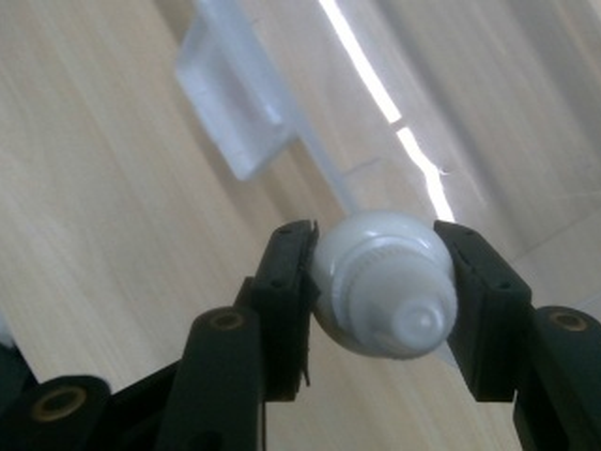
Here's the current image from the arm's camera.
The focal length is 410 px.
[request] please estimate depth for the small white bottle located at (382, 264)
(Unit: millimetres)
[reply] 74mm
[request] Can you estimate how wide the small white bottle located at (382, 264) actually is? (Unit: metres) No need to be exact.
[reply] 0.03m
